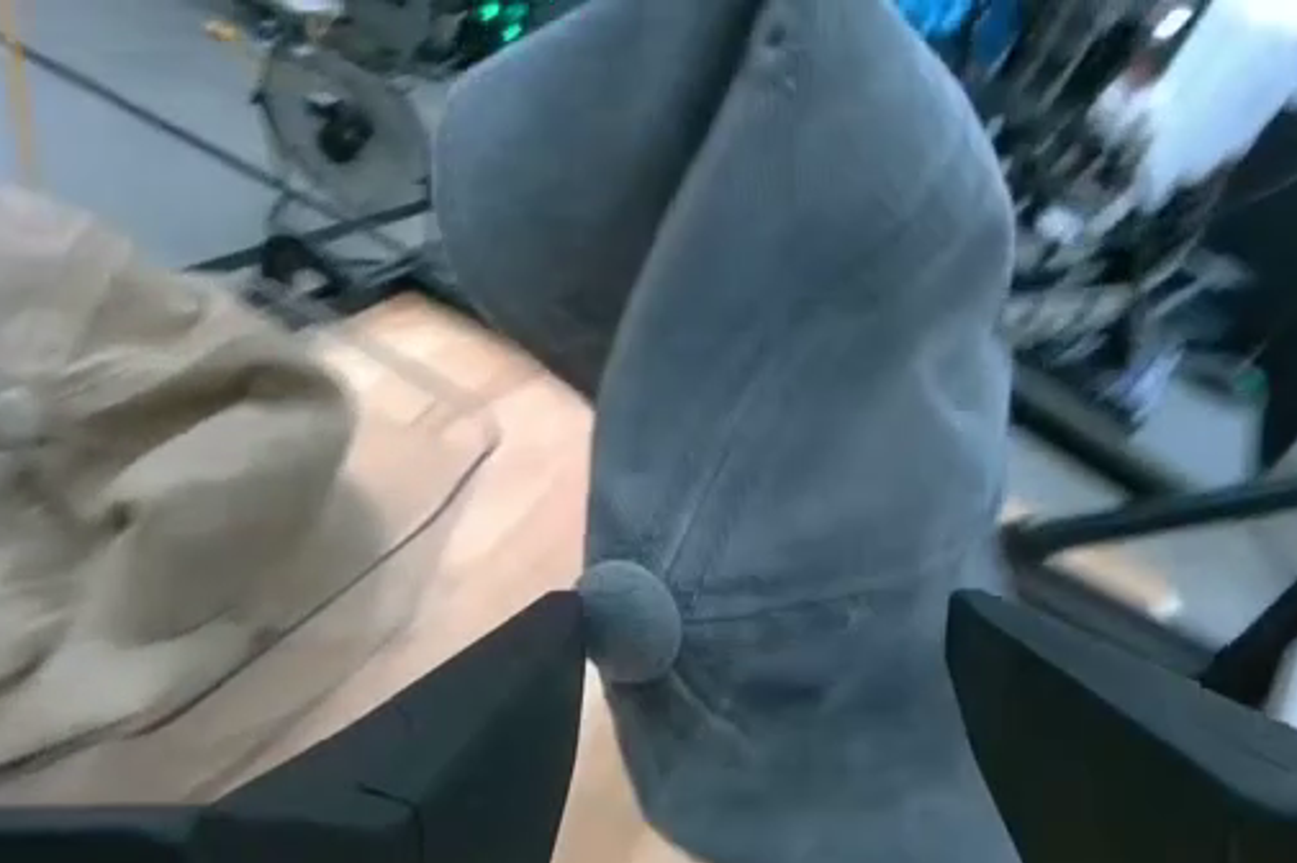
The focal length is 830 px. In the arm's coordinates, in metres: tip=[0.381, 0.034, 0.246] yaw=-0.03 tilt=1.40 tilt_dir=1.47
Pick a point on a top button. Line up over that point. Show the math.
Top button: at (620, 617)
Spot straight below the gripper: (729, 661)
Error right in the picture ~ -0.017 m
Error up in the picture ~ -0.001 m
Picture right, in the arm's axes = (cos(yaw), sin(yaw)) = (cos(-0.03), sin(-0.03)) = (1.000, -0.030)
Picture up, in the arm's axes = (-sin(yaw), cos(yaw)) = (0.030, 1.000)
Move = error right * picture right + error up * picture up = -0.017 * (1.000, -0.030) + (-0.001) * (0.030, 1.000) = (-0.017, 0.000) m
Target = tip + move = (0.381, 0.034) + (-0.017, 0.000) = (0.364, 0.034) m
Length of the move = sqrt((-0.017)**2 + 0.000**2) = 0.017 m
Lined up to begin with (within 0.02 m)? 0.017 < 0.02, so yes
